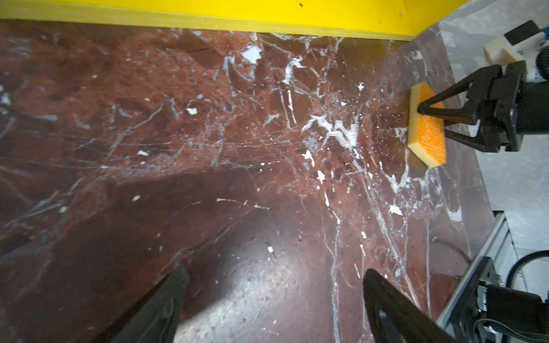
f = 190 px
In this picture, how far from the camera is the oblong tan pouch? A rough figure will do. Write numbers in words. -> Not in this picture.
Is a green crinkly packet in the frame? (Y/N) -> N.
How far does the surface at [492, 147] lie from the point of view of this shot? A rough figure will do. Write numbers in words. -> Twenty-seven centimetres.
